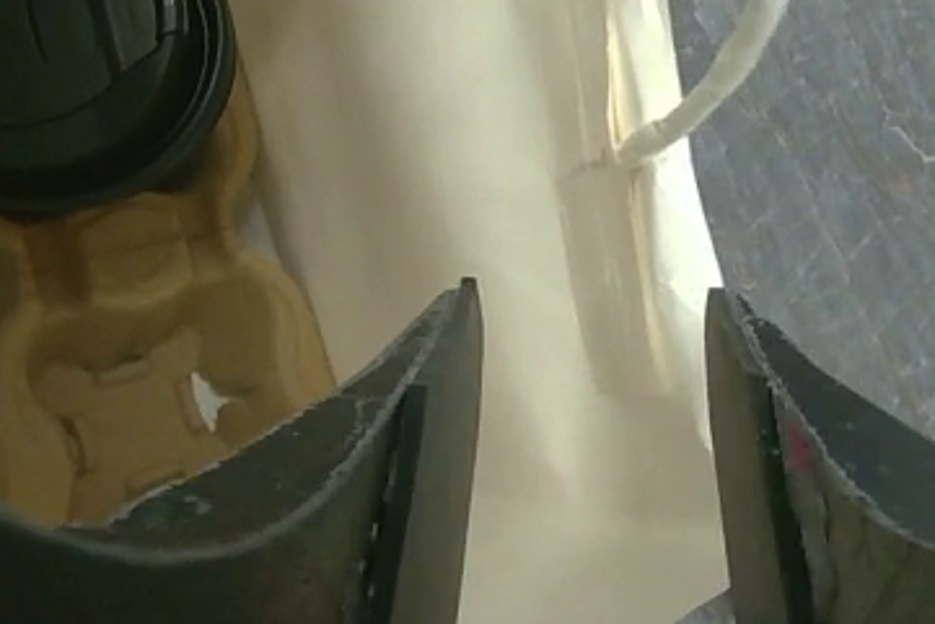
fingertip-to-round black lid at [45, 27] lateral offset: 5.6 inches to the left
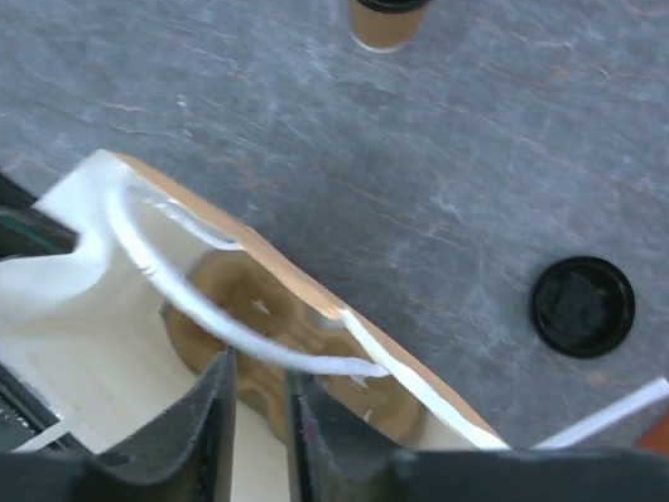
fingertip-to-black lid at [583, 299] lateral offset: 11.4 inches to the right
